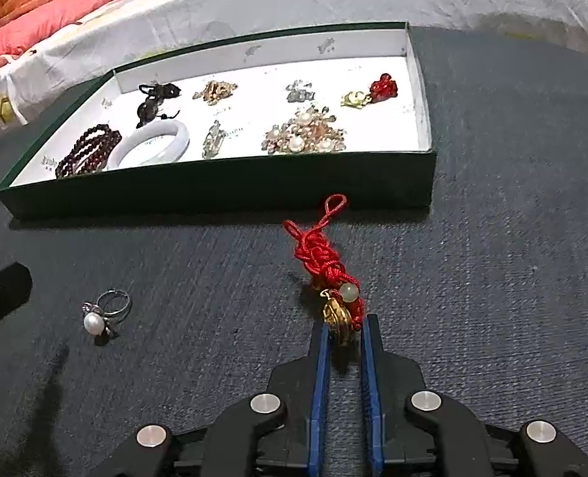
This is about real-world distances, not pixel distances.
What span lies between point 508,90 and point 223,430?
0.302 m

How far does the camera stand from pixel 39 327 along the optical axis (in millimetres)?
177

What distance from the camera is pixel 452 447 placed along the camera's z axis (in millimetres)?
58

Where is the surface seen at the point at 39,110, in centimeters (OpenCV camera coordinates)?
(-60.8, -29.2, 68.4)

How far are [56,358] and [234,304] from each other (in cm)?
10.7

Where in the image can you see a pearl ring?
(104, 311)

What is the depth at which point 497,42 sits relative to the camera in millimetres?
350

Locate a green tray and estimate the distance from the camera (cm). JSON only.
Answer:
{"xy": [219, 193], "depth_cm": 19.1}

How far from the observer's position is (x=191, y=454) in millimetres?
68

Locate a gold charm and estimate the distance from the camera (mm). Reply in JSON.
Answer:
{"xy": [339, 314], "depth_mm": 119}

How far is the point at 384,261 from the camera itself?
0.161 m

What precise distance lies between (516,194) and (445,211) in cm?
4.4

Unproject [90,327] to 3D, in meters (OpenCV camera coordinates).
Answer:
(-0.098, 0.042, 0.155)

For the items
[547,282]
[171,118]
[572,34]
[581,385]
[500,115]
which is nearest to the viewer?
[581,385]

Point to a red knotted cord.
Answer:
[317,250]

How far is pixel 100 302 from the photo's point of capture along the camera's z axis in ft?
0.587

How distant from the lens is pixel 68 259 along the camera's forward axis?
0.683 feet

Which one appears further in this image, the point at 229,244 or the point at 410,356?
the point at 229,244

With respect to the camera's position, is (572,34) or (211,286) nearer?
(211,286)

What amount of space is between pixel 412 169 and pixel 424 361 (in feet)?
0.272

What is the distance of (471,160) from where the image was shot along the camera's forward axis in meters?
0.195
